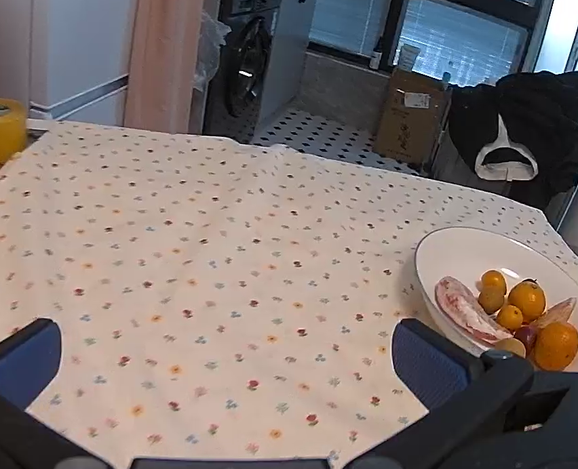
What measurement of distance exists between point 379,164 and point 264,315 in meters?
2.257

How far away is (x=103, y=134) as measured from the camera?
23.34 inches

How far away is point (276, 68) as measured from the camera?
242.0 centimetres

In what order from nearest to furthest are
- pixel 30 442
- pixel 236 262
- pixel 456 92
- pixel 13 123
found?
pixel 30 442 < pixel 236 262 < pixel 13 123 < pixel 456 92

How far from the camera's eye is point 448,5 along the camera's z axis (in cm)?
257.4

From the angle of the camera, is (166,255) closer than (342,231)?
Yes

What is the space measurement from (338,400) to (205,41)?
1.418 metres

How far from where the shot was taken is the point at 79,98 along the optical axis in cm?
107.1

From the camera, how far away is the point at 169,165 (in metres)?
0.566

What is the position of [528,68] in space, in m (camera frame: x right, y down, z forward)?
(1.350, -0.889, 2.473)

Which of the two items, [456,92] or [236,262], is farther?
[456,92]

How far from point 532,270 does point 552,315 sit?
8.3 centimetres

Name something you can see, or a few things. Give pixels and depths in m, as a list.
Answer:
- cloth (180,266): 0.416 m

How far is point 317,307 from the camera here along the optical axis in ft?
1.365

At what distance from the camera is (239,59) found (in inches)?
73.32

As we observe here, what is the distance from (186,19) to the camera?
1.268 meters

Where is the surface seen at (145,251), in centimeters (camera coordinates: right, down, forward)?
(-12.2, 1.5, 42.0)

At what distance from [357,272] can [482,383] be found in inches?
15.20
